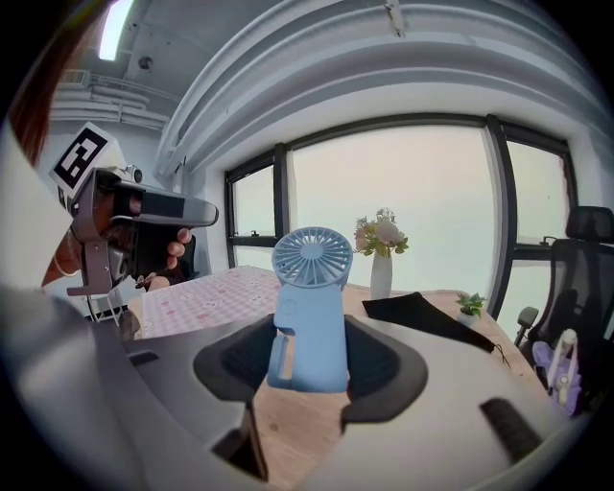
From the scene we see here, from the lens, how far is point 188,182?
5.700ft

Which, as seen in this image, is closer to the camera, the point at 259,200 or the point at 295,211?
the point at 295,211

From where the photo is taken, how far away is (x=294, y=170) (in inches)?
47.52

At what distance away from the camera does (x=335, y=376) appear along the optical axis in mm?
65

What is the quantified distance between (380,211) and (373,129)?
83.8 centimetres

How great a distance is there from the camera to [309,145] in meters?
1.10

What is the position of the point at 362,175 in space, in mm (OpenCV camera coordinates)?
(370, -493, 939)

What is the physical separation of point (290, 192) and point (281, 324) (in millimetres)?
1270

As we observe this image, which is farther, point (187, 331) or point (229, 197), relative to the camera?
point (229, 197)

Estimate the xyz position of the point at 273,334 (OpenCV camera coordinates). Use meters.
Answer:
(-0.025, 0.062, 0.091)

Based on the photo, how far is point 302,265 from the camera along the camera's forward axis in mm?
109

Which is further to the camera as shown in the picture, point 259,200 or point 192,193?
point 192,193

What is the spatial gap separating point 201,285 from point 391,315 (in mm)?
875

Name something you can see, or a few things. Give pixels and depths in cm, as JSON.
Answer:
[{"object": "light blue handheld fan", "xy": [309, 316], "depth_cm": 8.7}]

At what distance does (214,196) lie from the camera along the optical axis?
5.091ft

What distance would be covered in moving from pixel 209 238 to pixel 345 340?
1914mm

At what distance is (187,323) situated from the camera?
0.35 meters

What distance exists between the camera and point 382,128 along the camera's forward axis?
79.5 cm
